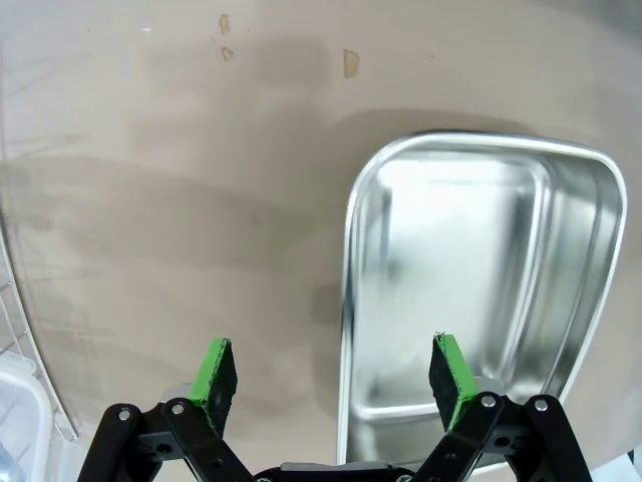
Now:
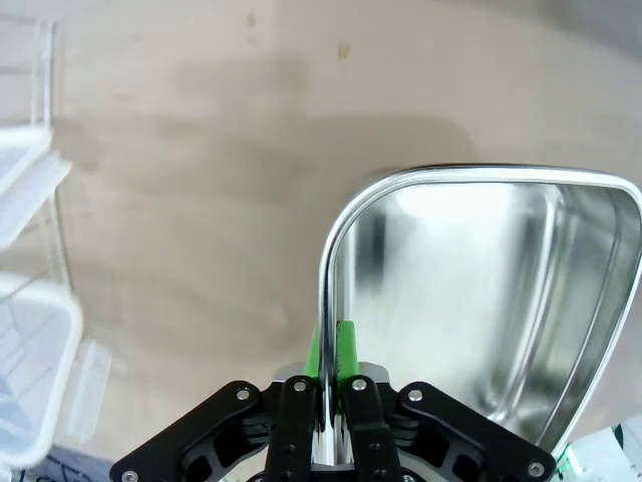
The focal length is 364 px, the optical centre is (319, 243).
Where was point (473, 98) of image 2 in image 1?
[520, 127]
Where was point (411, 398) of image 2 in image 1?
on the gripper
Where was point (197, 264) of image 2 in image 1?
[178, 338]
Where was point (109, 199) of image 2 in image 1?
[68, 262]
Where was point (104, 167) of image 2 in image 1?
[57, 224]
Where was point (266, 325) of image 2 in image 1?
[266, 401]
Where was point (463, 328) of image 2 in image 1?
hidden
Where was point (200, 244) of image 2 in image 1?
[179, 317]
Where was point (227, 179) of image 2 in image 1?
[206, 240]
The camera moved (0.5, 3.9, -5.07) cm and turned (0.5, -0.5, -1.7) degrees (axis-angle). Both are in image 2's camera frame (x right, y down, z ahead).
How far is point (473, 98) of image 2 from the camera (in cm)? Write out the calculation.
In image 1: (520, 127)
Lens distortion: too large to triangulate
Depth: about 20.9 cm
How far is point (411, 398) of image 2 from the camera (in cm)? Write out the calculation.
In image 1: it moves with the camera, so can't triangulate
Depth: about 10.0 cm
